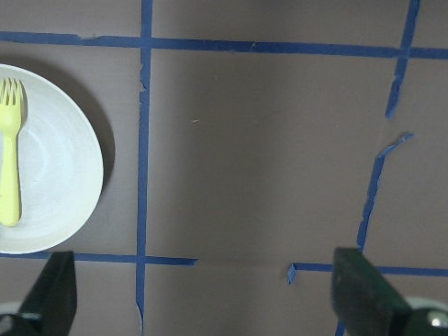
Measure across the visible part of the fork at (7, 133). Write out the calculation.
Real size ≈ 15.5 cm
Edges: (6, 225), (9, 78)
Apparent size = √((9 − 6)² + (225 − 78)²) = 147 px
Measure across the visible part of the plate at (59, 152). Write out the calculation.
Real size ≈ 19.7 cm
Edges: (1, 64), (1, 252)
Apparent size = 252 − 64 = 188 px
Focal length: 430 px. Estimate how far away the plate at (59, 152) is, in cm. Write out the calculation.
Depth = focal length × real size / apparent size = 430 × 19.7 / 188 = 45.1 cm
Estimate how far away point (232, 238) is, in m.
0.471
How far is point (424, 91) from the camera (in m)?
0.410
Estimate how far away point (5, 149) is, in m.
0.433
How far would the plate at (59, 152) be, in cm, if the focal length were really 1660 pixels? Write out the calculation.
Depth = focal length × real size / apparent size = 1660 × 19.7 / 188 = 173.9 cm
